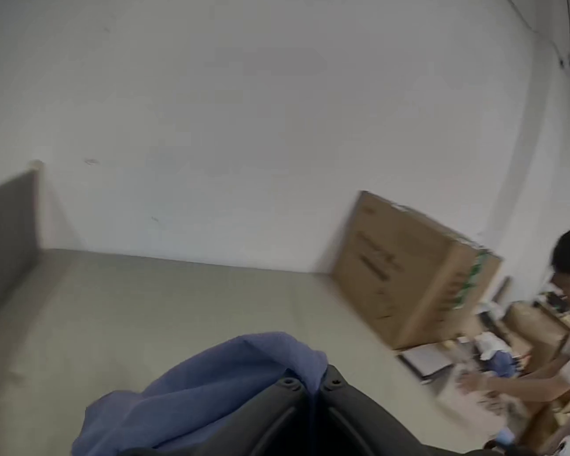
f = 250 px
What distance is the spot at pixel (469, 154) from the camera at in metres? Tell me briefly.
Maybe 1.361 metres.
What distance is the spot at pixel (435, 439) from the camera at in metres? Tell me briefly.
Maybe 0.448 metres.
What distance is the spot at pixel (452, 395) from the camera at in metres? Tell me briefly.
Maybe 0.608 metres.
